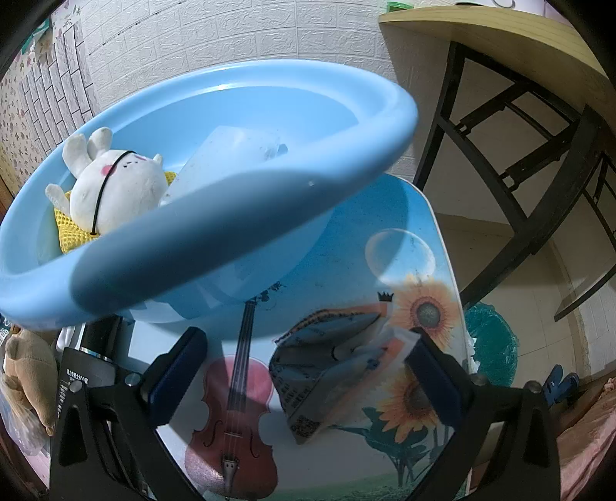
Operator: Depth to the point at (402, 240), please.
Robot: 0.152 meters
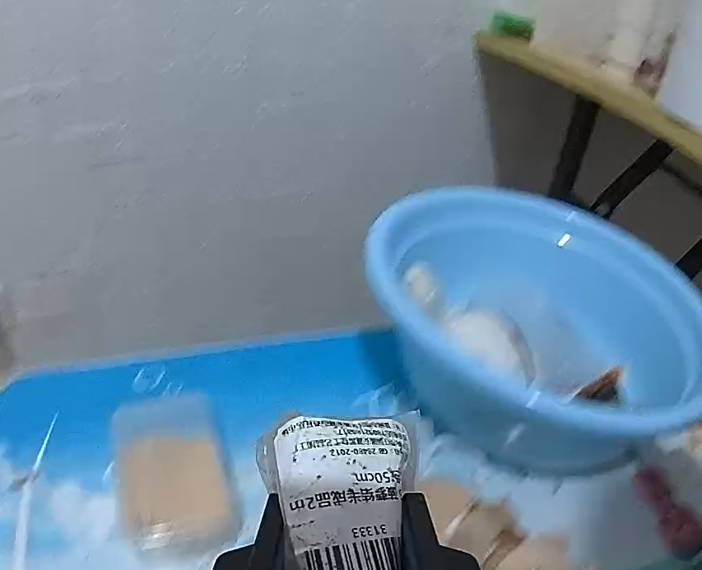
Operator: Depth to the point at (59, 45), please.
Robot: 0.546 meters
